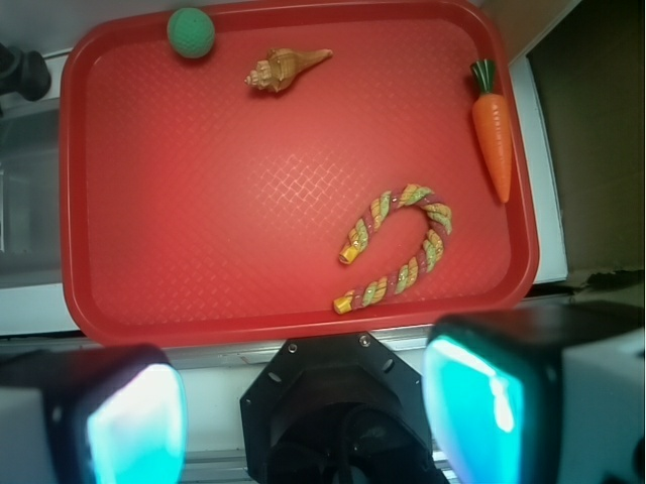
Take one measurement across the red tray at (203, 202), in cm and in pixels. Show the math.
Actual size ~ 40.7 cm
Edge pixels: (61, 190), (522, 144)
Size in the image = sqrt((522 - 61)**2 + (190 - 144)**2) = 463 px
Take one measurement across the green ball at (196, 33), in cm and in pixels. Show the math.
Actual size ~ 4.0 cm
Edge pixels: (168, 33), (214, 33)
Size in the image = 214 - 168 = 46 px
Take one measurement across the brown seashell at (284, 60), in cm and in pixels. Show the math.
Actual size ~ 2.8 cm
Edge pixels: (276, 49), (296, 77)
Size in the image = sqrt((296 - 276)**2 + (77 - 49)**2) = 34 px
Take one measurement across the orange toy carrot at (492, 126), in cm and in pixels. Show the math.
Actual size ~ 12.8 cm
Edge pixels: (483, 59), (503, 202)
Size in the image = sqrt((503 - 483)**2 + (202 - 59)**2) = 144 px
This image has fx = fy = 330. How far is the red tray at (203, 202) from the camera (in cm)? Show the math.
Distance = focal length * actual size / size in the image = 330 * 40.7 / 463 = 29.0 cm
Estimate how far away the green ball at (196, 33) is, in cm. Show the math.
Distance = focal length * actual size / size in the image = 330 * 4.0 / 46 = 28.7 cm
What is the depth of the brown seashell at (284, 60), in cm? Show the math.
Distance = focal length * actual size / size in the image = 330 * 2.8 / 34 = 27.2 cm
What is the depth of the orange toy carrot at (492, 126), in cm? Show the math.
Distance = focal length * actual size / size in the image = 330 * 12.8 / 144 = 29.3 cm
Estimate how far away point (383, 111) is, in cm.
29.9
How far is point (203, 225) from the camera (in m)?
0.290
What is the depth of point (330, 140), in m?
0.296
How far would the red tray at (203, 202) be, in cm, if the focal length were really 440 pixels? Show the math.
Distance = focal length * actual size / size in the image = 440 * 40.7 / 463 = 38.7 cm
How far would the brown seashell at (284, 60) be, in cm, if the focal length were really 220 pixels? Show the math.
Distance = focal length * actual size / size in the image = 220 * 2.8 / 34 = 18.1 cm
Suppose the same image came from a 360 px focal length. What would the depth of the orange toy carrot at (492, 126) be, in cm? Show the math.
Distance = focal length * actual size / size in the image = 360 * 12.8 / 144 = 32.0 cm
